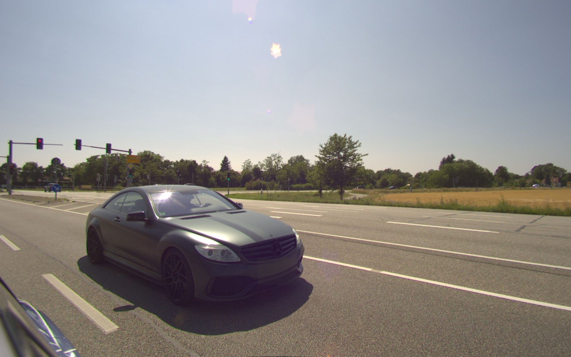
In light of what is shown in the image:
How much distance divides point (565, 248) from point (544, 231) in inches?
101

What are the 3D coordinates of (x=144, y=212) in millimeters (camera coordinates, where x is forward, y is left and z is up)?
(6221, 2861, -715)

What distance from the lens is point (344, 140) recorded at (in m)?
34.1

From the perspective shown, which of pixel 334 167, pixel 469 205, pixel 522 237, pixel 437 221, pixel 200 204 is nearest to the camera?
pixel 200 204

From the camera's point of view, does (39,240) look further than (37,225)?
No

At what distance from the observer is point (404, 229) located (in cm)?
842

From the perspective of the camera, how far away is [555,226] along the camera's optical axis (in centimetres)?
911

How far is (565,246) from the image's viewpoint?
243 inches

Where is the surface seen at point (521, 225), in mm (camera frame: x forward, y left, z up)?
(9176, -7448, -1455)

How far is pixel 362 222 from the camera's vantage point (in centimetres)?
993

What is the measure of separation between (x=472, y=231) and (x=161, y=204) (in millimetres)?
7872

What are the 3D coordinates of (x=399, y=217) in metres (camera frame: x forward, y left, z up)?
(11.69, -4.68, -1.54)

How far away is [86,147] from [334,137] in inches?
1297

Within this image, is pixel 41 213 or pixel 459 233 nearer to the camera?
pixel 459 233

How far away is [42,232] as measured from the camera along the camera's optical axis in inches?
356

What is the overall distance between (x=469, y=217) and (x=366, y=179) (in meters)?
19.8

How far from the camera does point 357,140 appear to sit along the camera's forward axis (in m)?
32.6

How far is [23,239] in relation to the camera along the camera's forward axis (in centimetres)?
802

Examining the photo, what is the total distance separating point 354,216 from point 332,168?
64.6 ft

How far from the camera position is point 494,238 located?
710cm

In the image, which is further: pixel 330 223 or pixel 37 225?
pixel 37 225

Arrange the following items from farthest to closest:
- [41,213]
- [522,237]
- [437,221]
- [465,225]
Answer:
[41,213], [437,221], [465,225], [522,237]

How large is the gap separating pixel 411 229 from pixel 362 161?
2655 centimetres
